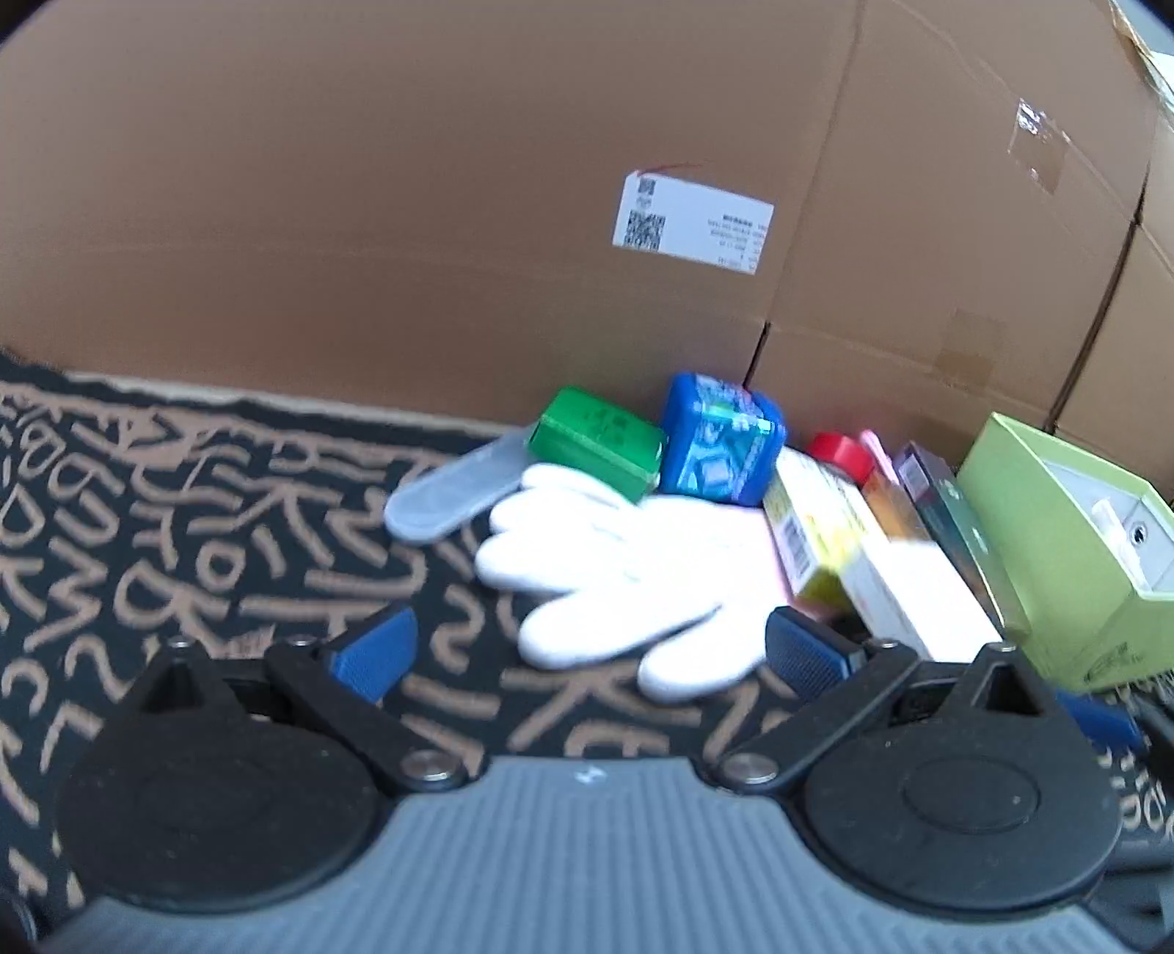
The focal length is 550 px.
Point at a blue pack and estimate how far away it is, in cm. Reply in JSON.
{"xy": [727, 435], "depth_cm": 27.1}
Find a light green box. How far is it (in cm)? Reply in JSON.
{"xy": [1000, 481], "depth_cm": 27.0}
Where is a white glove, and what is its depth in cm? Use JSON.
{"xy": [633, 574], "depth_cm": 22.1}
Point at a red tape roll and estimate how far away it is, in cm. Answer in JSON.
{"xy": [833, 448], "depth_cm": 32.0}
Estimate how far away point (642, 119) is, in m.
0.22
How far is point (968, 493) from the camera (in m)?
0.30
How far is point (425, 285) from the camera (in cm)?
26.1
